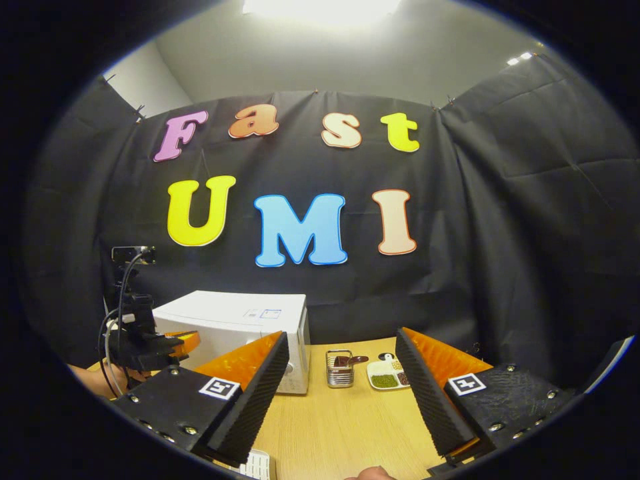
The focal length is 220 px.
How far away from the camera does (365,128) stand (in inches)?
33.55

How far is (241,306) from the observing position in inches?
21.89

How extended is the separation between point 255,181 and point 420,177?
70.8cm

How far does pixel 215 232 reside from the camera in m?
0.759

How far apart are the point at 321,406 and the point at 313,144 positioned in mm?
1020

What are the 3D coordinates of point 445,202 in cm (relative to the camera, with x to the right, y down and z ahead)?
(55.4, -19.5, 82.0)

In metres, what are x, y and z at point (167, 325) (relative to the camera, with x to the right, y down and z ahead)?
(-0.394, 0.236, 0.397)

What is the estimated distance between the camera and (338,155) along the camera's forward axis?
2.733 ft

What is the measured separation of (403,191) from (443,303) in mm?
582

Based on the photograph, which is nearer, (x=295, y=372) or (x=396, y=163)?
(x=295, y=372)

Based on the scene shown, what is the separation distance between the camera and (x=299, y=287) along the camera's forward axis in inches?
30.68

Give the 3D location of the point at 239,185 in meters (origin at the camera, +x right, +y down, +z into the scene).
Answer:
(-0.322, -0.244, 0.786)

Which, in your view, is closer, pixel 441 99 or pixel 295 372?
pixel 295 372

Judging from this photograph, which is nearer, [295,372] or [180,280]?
[295,372]

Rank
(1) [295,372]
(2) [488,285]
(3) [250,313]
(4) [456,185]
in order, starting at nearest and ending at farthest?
(1) [295,372], (3) [250,313], (2) [488,285], (4) [456,185]

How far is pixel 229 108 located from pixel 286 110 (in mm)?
292

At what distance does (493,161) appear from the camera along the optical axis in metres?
0.584

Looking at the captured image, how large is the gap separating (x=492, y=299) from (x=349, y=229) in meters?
0.664

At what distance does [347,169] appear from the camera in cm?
83.1

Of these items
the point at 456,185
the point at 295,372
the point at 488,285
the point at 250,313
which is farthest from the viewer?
the point at 456,185

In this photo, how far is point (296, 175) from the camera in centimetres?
81.2

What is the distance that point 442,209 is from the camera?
2.712 ft

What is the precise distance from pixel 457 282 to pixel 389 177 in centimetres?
59.3
